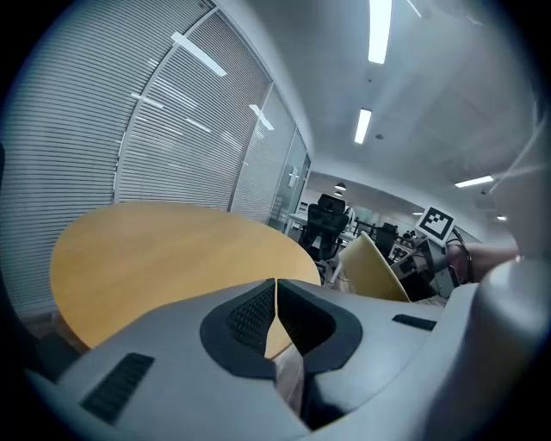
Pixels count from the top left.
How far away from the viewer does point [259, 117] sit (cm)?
~141.2 cm
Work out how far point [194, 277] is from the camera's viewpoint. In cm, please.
~25.8 cm
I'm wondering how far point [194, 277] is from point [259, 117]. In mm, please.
~1857 mm
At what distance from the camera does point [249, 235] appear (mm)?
~657 mm
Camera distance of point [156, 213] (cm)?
~51.0 cm
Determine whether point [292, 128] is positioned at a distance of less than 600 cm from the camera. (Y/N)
Y
